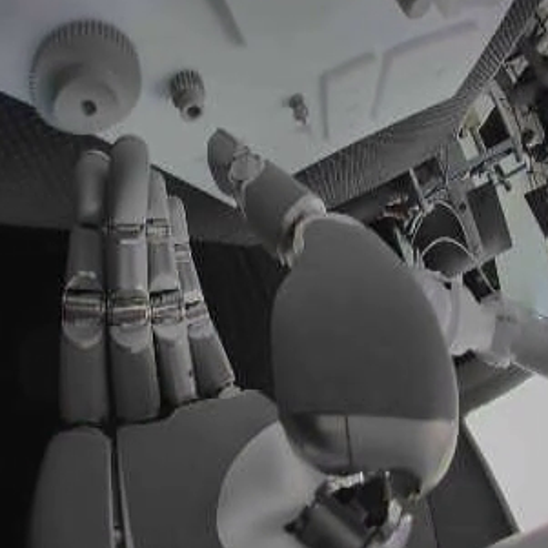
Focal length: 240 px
**Question:** A person stands in front of the camera, facing it. Which of their hands, right or left, is farther from the large toothed gear at (x=86, y=81)?
**Answer:** left

**Question:** Does moving the large toothed gear at (x=86, y=81) to the image centre require increasing its x-coordinate?
**Answer:** yes

